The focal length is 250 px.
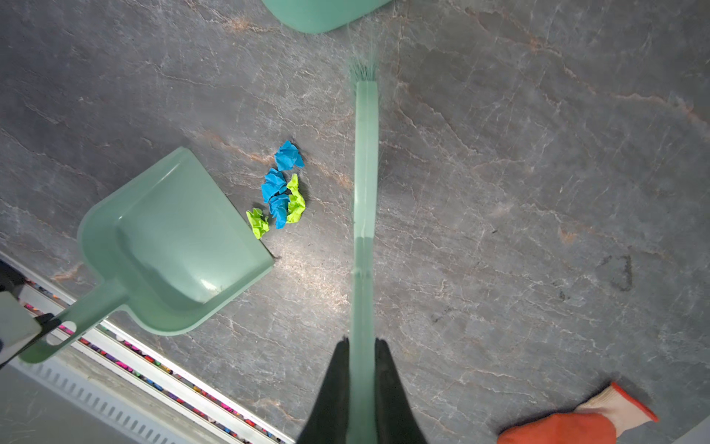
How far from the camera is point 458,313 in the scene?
286 mm

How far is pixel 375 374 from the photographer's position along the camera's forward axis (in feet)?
0.251

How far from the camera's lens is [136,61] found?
0.776 feet

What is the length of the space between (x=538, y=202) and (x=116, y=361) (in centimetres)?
53.0

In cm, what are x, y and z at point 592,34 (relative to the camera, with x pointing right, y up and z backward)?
(21.1, 15.2, -22.5)

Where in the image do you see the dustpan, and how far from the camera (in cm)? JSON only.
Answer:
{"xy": [173, 238], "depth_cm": 26.4}

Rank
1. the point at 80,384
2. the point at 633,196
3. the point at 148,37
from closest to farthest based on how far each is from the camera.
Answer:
the point at 148,37 → the point at 633,196 → the point at 80,384

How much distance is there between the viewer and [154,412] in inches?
12.74

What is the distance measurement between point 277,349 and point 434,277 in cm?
20.3

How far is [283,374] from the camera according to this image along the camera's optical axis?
308mm

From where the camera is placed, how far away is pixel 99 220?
0.812 feet

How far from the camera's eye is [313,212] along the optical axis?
264mm

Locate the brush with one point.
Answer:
(365, 154)

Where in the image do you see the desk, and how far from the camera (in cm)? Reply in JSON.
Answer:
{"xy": [519, 173], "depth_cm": 25.2}

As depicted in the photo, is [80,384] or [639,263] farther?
[80,384]

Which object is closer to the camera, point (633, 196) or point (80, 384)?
point (633, 196)

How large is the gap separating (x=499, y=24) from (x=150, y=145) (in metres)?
0.353

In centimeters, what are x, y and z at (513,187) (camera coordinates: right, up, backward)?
(15.7, 2.5, -25.5)

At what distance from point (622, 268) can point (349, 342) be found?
1.127ft

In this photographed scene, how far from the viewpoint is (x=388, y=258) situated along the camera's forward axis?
27.3 centimetres
